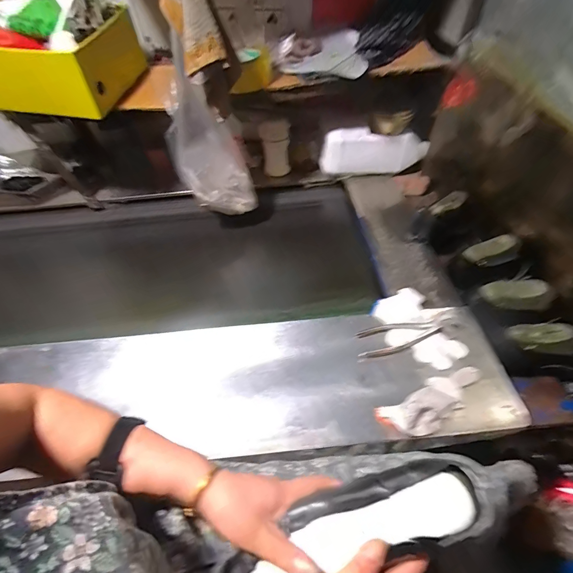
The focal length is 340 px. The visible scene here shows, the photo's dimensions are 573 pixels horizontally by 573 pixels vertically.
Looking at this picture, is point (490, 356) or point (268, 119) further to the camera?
point (268, 119)

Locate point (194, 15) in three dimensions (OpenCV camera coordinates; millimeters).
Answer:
(-155, -455, 563)

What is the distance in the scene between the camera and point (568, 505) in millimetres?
726

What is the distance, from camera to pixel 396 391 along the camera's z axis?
53.6 cm

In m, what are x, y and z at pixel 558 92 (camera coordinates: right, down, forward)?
(0.417, -0.298, 0.516)

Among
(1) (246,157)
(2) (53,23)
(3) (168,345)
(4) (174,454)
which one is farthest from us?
(1) (246,157)

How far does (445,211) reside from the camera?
2.449 feet

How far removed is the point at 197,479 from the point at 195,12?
2.260ft

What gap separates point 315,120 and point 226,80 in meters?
0.31

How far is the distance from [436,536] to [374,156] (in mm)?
851

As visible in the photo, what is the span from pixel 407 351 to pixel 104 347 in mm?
536

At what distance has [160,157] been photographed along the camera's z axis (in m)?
1.03

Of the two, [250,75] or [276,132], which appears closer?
[250,75]

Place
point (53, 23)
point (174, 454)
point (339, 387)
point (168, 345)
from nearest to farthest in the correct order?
point (174, 454) → point (339, 387) → point (168, 345) → point (53, 23)

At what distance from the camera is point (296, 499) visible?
352 millimetres

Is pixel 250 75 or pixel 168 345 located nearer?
pixel 168 345

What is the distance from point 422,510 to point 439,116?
86.3 centimetres

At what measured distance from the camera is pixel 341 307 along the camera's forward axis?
2.204 ft

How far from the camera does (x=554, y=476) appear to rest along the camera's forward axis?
2.528ft

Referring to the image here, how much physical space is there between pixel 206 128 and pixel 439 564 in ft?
2.71

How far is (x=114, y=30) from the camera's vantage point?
0.68m

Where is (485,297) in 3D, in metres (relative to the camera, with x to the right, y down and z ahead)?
(0.373, 0.020, 0.630)

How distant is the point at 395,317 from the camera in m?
0.62
